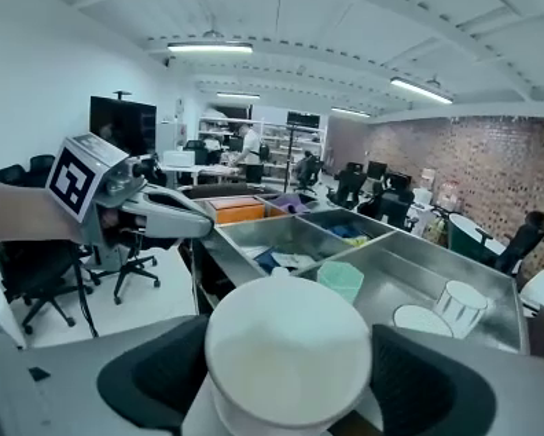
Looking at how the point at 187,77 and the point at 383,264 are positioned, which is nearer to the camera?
the point at 383,264

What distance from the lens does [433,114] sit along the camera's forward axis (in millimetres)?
3377

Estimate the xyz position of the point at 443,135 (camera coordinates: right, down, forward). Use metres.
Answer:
(3.398, -1.693, 3.201)

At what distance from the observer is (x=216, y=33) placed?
198.8 cm

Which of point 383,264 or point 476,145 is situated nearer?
point 383,264

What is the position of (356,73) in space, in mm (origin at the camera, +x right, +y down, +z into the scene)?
(1579, -2820, 3338)

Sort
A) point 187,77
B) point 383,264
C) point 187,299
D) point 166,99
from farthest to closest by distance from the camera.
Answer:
point 187,77 → point 166,99 → point 187,299 → point 383,264

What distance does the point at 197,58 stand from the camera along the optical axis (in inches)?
140.28

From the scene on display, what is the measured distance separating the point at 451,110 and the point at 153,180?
4943 mm

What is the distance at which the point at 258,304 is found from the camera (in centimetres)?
9.4

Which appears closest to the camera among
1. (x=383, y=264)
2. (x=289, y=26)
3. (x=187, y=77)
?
(x=383, y=264)

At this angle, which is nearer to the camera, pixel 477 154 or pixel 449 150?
pixel 477 154

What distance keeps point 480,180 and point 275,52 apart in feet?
12.930

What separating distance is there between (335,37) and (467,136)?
9.306 feet

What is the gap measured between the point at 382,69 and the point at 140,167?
407.0 centimetres

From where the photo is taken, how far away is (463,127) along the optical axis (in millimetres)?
2690

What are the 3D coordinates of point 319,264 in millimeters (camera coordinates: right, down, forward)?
(77, 77, 330)

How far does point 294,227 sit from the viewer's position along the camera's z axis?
558 mm

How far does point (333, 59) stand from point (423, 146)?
2773 millimetres

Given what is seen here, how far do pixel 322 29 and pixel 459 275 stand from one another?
10.351 ft

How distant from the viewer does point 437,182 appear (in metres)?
3.386

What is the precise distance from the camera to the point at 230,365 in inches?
2.79

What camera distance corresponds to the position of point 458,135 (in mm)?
2834
